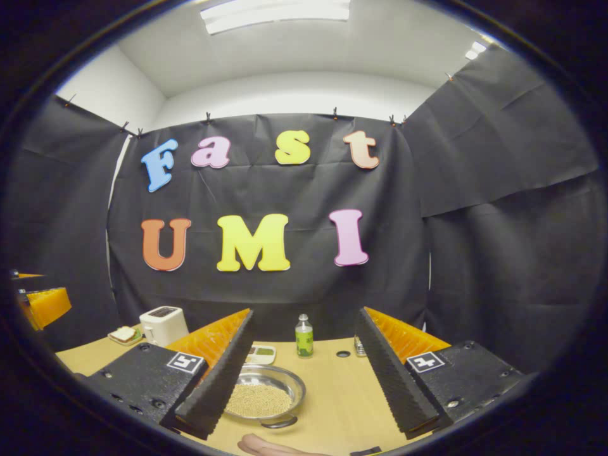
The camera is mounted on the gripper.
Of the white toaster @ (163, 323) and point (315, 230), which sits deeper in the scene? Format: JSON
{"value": "point (315, 230)"}

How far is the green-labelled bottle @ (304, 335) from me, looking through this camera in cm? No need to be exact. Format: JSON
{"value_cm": 60}

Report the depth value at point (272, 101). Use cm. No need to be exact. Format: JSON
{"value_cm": 134}

